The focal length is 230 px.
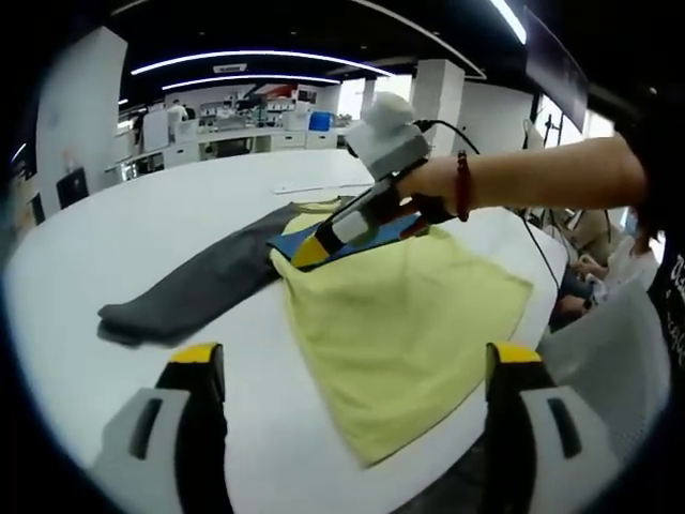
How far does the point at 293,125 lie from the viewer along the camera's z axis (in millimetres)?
2224

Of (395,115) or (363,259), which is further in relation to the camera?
(363,259)

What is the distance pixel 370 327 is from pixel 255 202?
38.7 cm

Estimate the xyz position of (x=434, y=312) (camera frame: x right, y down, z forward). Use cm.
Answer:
(9.9, 7.1, 25.7)

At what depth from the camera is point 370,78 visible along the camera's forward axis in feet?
17.552

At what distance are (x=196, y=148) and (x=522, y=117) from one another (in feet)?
18.381

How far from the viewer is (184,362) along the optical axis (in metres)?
0.069

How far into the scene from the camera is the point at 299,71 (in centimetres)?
505.6

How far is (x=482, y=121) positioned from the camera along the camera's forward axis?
386.0 centimetres

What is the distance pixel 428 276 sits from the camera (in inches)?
12.31

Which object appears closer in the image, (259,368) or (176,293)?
(259,368)

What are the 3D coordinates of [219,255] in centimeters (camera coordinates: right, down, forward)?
(-19.4, 0.3, 29.1)

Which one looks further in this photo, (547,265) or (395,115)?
(547,265)

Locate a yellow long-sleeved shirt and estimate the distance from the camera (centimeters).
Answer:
(407,321), 24.0 centimeters

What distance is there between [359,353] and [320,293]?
0.087 m

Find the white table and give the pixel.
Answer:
(139, 225)

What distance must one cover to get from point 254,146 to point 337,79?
5289 millimetres

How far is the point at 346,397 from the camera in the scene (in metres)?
0.161

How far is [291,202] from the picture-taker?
17.79 inches
